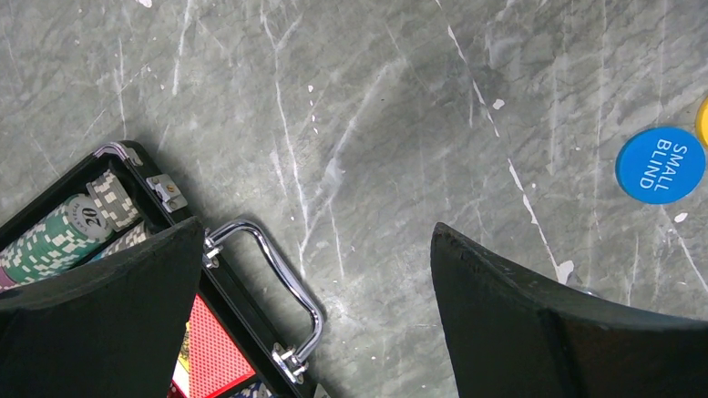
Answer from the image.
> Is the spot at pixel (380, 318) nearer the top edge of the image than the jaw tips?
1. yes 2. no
2
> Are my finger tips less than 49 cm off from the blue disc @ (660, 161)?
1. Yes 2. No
1
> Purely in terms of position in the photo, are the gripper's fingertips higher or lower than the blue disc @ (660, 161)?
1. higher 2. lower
2
